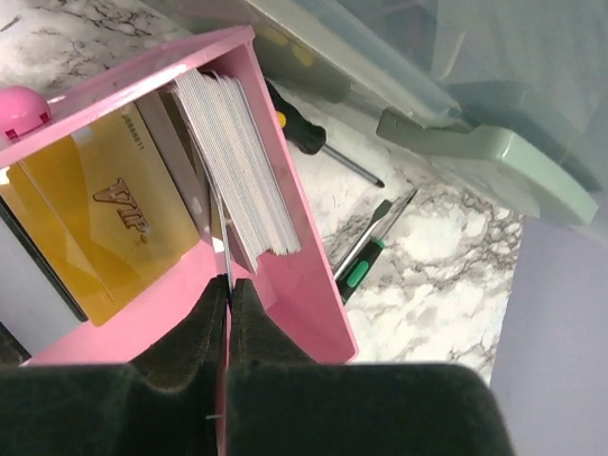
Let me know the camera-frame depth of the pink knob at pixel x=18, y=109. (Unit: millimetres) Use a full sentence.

Seen from the camera, the pink knob at pixel x=18, y=109 lies at a depth of 143 mm.

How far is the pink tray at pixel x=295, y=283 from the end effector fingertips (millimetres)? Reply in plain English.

Straight-line range from the fingertips to the pink tray at pixel x=295, y=283: 91 mm.

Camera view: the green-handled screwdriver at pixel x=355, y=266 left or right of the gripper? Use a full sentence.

Aligning the TCP with the green-handled screwdriver at pixel x=355, y=266 requires a shift to the right.

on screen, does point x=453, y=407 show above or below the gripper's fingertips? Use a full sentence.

Point x=453, y=407 appears below the gripper's fingertips in the camera image.

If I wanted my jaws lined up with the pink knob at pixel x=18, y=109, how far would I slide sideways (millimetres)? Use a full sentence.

I need to move sideways to line up with the pink knob at pixel x=18, y=109, and the move is 71 mm to the left.

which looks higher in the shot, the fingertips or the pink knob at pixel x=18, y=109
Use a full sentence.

In the shot, the pink knob at pixel x=18, y=109 appears higher than the fingertips.

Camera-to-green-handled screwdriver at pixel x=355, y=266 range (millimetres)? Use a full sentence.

The distance from the camera to the green-handled screwdriver at pixel x=355, y=266 is 308 mm.

